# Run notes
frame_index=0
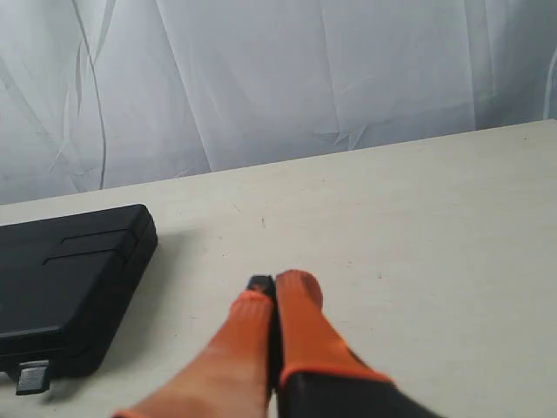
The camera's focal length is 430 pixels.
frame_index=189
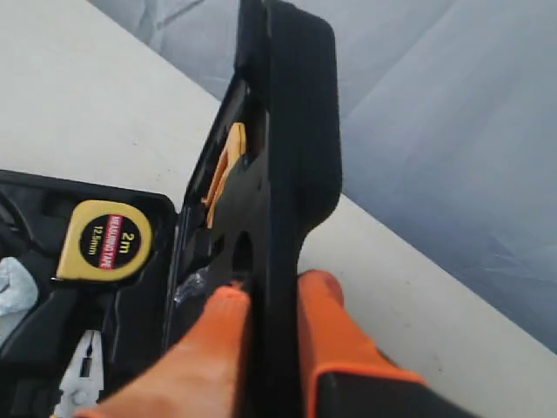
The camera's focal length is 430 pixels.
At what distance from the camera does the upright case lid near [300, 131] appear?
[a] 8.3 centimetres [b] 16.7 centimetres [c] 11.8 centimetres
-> [c] 11.8 centimetres
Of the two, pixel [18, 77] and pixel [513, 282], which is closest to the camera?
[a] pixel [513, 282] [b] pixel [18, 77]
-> [b] pixel [18, 77]
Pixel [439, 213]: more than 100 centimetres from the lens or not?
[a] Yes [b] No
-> [b] No
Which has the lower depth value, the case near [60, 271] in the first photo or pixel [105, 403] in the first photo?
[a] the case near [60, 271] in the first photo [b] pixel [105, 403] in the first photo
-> [b] pixel [105, 403] in the first photo
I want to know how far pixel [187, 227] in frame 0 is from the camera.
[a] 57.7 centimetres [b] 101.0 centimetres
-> [a] 57.7 centimetres
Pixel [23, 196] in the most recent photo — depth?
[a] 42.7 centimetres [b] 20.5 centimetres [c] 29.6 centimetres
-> [c] 29.6 centimetres
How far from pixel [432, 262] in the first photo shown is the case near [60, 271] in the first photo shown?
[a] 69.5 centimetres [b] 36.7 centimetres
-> [b] 36.7 centimetres
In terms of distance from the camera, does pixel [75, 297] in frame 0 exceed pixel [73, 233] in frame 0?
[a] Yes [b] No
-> [b] No
